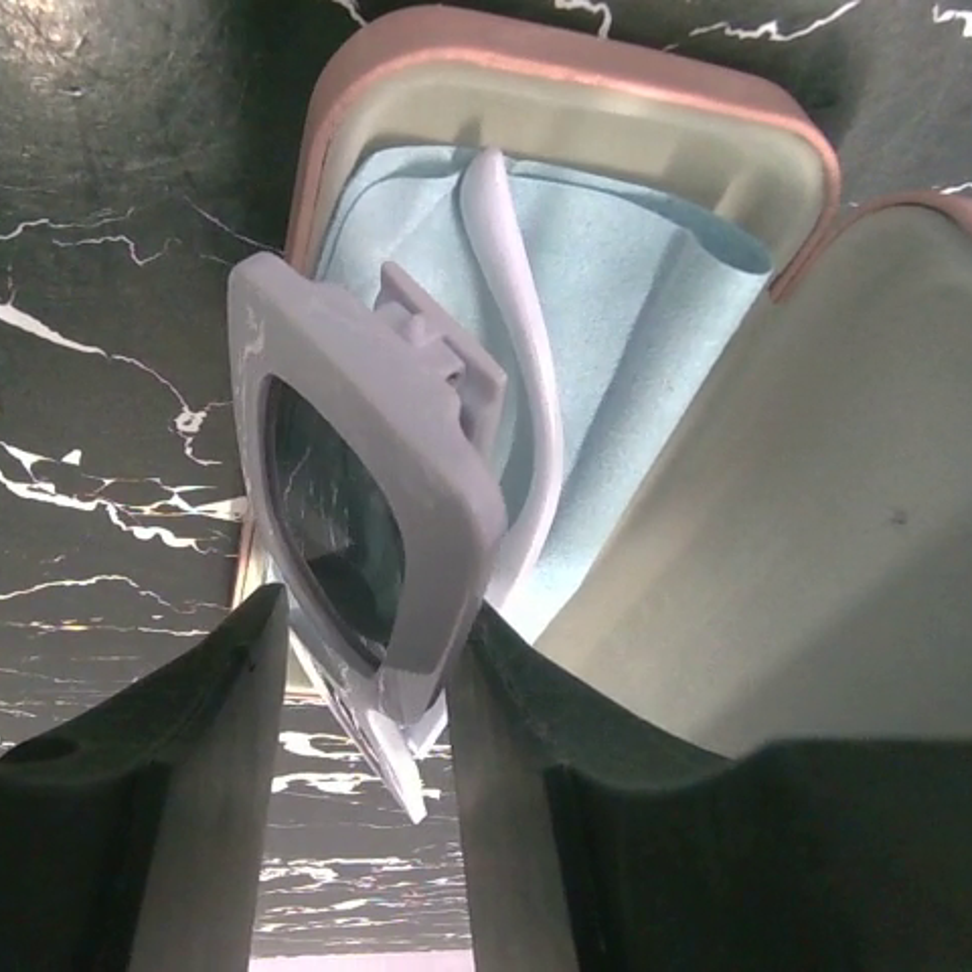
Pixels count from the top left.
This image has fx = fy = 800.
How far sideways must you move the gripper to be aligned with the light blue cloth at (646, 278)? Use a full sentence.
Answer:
Laterally, the light blue cloth at (646, 278) lies away from the gripper tips by 0.039 metres right.
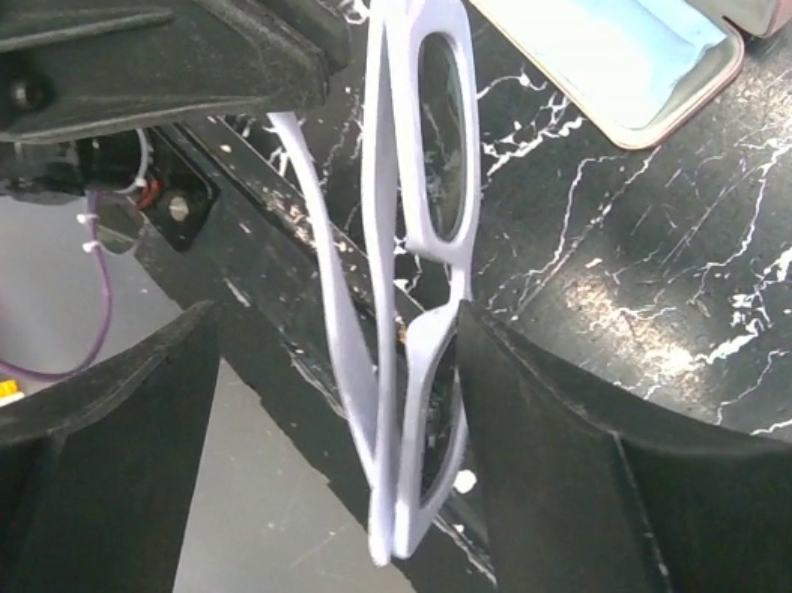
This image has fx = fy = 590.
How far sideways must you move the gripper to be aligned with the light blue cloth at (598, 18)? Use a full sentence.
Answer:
Laterally, the light blue cloth at (598, 18) lies away from the gripper tips by 0.131 metres right.
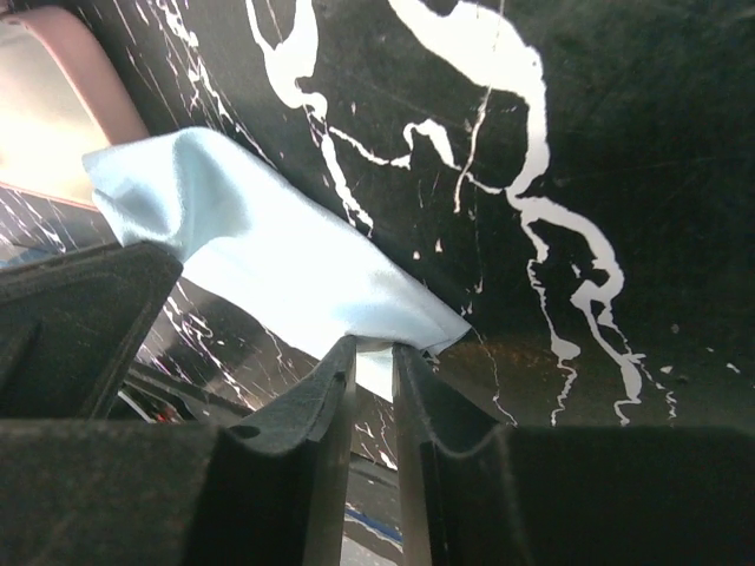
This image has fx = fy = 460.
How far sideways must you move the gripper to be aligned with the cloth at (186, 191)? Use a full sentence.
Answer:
Laterally, the cloth at (186, 191) lies away from the gripper tips by 0.052 metres left.
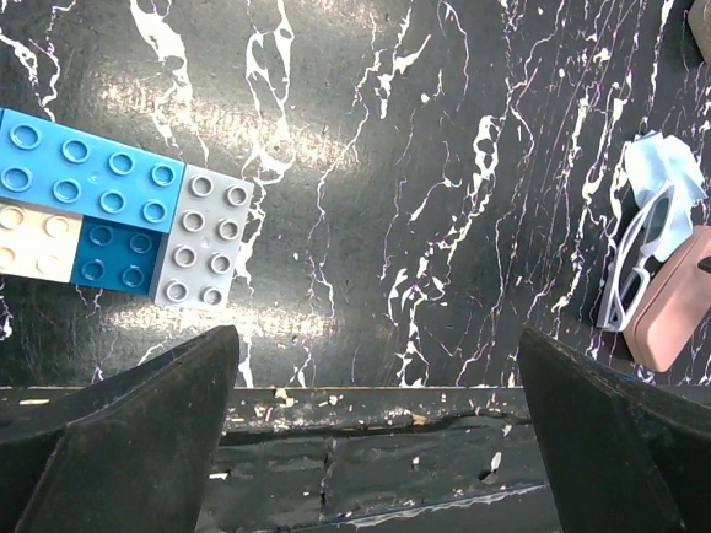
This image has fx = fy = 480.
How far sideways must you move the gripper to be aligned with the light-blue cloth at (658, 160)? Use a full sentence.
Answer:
Laterally, the light-blue cloth at (658, 160) lies away from the gripper tips by 0.257 metres right.
